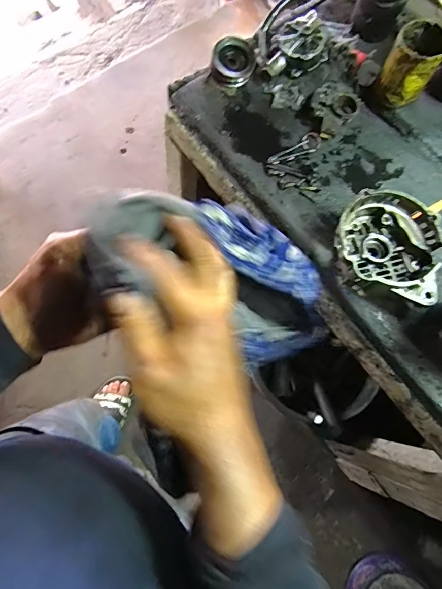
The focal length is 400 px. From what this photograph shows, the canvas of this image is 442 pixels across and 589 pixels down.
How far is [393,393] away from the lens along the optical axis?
0.623 m

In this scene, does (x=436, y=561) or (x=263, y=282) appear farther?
(x=436, y=561)

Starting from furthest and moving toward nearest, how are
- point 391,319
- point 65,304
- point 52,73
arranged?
point 52,73 > point 391,319 > point 65,304

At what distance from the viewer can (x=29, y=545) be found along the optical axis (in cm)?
24.6

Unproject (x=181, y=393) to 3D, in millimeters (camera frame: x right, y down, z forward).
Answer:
(-26, 62, 260)

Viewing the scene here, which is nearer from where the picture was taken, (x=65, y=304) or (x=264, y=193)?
(x=65, y=304)

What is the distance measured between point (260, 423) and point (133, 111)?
4.280 ft

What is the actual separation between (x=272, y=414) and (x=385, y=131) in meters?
0.948

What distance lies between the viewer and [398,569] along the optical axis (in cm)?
119.7

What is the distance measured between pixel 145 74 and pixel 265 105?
1130 mm

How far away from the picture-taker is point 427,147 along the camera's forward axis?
65.7 centimetres

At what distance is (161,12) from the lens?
79.97 inches

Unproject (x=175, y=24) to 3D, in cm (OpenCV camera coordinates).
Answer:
(-25.1, -149.9, 202.2)

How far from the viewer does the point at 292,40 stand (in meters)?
0.639

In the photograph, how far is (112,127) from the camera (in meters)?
1.561

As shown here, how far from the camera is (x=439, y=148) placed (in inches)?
25.77

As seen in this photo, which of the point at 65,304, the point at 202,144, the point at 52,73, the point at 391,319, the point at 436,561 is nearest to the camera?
the point at 65,304

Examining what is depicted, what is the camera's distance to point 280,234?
372 mm

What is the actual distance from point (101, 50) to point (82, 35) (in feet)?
1.460

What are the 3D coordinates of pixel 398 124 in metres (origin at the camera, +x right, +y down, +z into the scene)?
(0.307, -0.297, 0.669)

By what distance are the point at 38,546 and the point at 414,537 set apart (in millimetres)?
1268

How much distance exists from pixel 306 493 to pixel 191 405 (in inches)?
45.36

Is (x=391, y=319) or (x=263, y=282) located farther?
(x=391, y=319)
